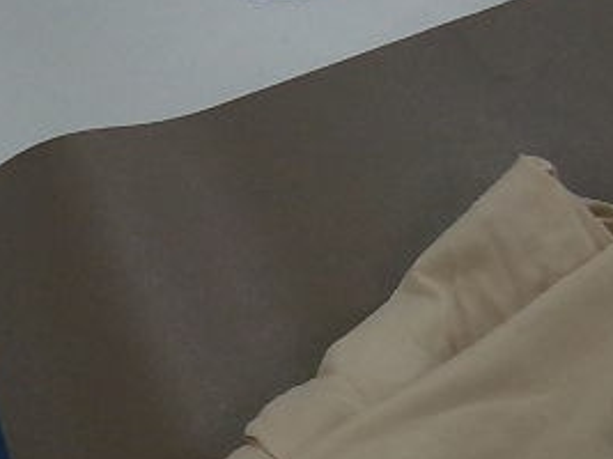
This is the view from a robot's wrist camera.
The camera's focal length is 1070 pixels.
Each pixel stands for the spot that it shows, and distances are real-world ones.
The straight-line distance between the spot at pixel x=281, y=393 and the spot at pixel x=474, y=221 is 77 mm.
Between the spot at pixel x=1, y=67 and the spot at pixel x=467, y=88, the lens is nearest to the spot at pixel x=467, y=88.
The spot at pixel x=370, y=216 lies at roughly 349 mm from the camera.
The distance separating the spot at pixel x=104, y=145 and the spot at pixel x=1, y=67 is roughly 214 mm.
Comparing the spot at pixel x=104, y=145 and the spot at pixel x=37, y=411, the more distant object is the spot at pixel x=104, y=145.
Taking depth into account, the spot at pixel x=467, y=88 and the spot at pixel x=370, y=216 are 64 mm apart.
